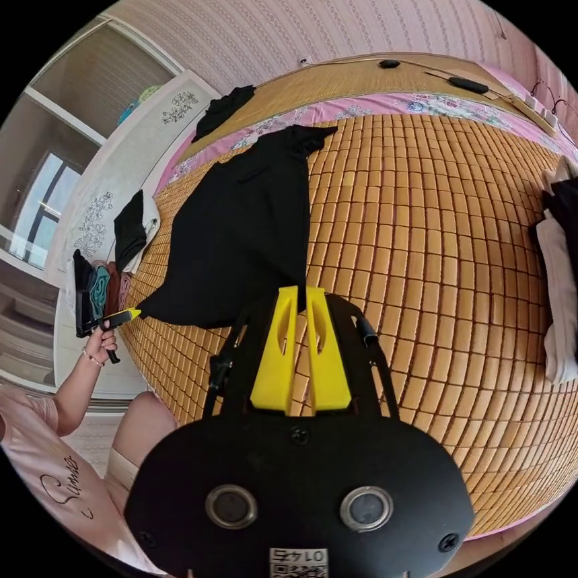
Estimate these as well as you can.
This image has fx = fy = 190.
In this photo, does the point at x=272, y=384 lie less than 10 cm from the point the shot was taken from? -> yes
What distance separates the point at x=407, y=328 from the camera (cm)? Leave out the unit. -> 18.3
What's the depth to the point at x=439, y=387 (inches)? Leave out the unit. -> 5.7
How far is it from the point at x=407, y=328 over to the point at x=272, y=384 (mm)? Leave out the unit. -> 184
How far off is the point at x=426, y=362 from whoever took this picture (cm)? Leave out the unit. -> 16.1
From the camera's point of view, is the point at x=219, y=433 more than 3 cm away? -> yes
